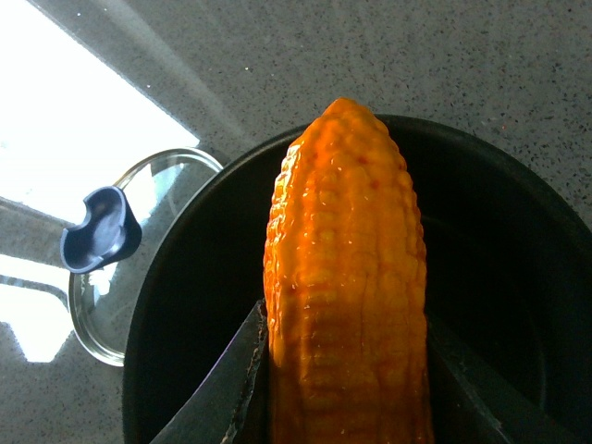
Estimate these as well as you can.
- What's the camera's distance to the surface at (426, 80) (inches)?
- 9.4 inches
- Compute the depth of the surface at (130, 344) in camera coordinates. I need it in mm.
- 159 millimetres
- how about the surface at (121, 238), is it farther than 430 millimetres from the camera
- no
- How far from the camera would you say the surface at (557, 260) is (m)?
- 0.121 metres
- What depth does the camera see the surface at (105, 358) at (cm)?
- 27.7 centimetres
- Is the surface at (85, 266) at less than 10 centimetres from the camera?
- no
